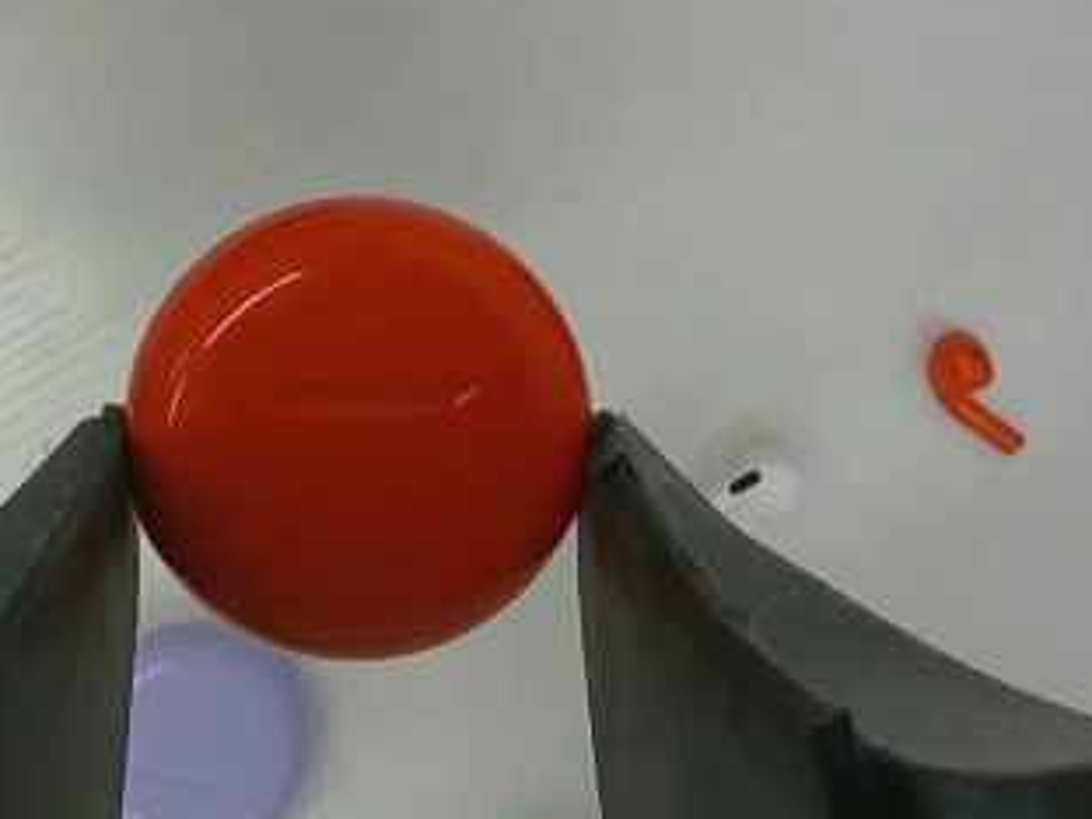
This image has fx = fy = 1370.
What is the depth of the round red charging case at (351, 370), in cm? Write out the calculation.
Physical span ≈ 4.7 cm
Edges: (323, 200), (398, 653)
Span in pixels = √((398 − 323)² + (653 − 200)²) = 459 px
Depth = focal length × physical span / span in pixels = 1370 × 4.7 / 459 = 14.0 cm
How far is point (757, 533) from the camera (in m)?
0.32
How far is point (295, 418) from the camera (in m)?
0.13
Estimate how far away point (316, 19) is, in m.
0.33
